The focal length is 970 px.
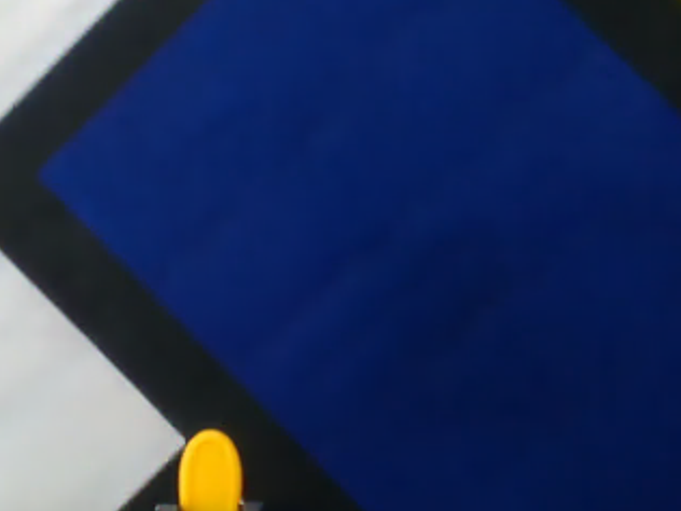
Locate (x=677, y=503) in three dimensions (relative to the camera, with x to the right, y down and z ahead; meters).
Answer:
(0.104, 0.078, 0.321)

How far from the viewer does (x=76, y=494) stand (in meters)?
0.311

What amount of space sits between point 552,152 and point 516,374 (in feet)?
0.232

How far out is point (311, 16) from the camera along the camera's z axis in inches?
12.19

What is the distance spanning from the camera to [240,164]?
31.0cm

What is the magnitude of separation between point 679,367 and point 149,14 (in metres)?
0.200

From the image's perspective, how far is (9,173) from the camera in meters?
0.306

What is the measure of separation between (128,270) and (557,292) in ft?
0.447

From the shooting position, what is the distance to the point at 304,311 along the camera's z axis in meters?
0.313

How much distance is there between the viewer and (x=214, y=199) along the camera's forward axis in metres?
0.310

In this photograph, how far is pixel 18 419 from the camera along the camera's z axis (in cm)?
30.9

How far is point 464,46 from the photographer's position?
31.3cm

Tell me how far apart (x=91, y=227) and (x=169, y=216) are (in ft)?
0.084

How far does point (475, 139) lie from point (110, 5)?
12.3 centimetres

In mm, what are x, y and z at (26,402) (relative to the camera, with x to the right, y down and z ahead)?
(-102, 48, 309)

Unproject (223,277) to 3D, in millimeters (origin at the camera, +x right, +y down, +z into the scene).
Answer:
(-38, 7, 311)

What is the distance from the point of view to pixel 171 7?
0.307 meters

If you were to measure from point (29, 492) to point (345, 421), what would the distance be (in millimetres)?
106
